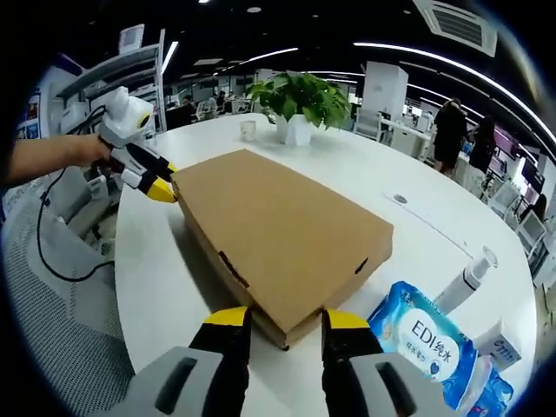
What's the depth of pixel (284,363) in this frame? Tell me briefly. That's 146 millimeters.
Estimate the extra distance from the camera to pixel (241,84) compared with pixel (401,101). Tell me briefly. Looks like 1242 millimeters.
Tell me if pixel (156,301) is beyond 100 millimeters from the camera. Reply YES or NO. YES
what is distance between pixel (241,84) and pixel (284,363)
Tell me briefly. About 6990 millimeters apart.
